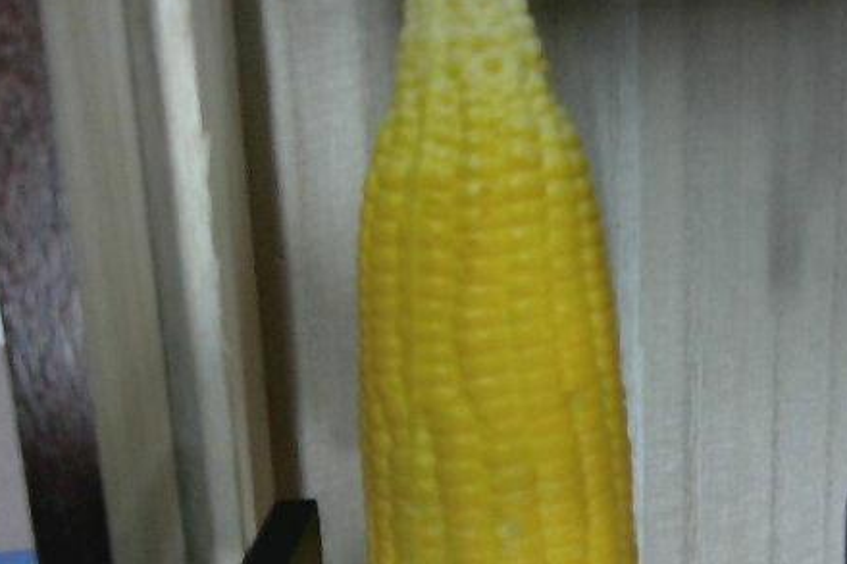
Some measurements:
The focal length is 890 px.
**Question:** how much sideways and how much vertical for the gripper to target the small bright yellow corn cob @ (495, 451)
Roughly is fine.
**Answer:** In the wrist camera view, aligning the jaws with the small bright yellow corn cob takes a move of 1 centimetre to the left and 2 centimetres up.

